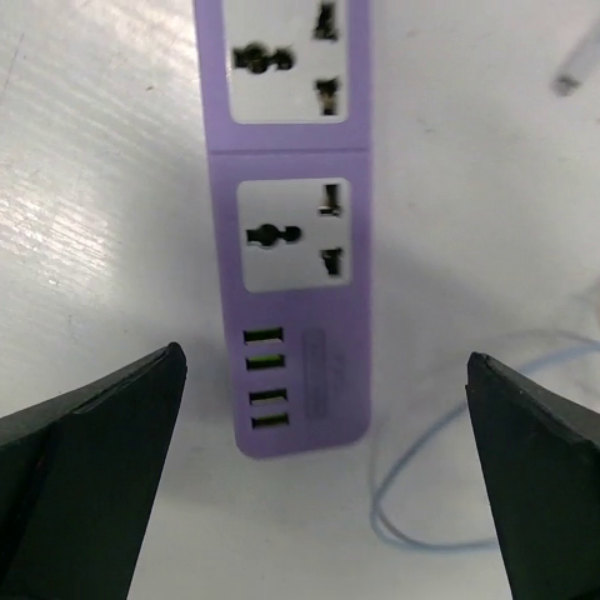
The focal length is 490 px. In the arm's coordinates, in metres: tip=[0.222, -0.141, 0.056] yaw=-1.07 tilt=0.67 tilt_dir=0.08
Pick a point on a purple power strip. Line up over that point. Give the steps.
Purple power strip: at (286, 238)
Spot straight below the gripper: (313, 345)
Offset right in the picture ≈ -0.009 m
Offset up in the picture ≈ 0.036 m
Picture right, in the arm's axes = (cos(yaw), sin(yaw)) = (cos(-1.07), sin(-1.07)) = (0.480, -0.877)
Picture up, in the arm's axes = (-sin(yaw), cos(yaw)) = (0.877, 0.480)
Move = offset right × picture right + offset up × picture up = -0.009 × (0.480, -0.877) + 0.036 × (0.877, 0.480) = (0.027, 0.025) m
New position = tip + move = (0.222, -0.141) + (0.027, 0.025) = (0.249, -0.116) m
Length of the move = √(0.027² + 0.025²) = 0.037 m
Already lined up (within 0.02 m)? 0.037 ≥ 0.02, so no
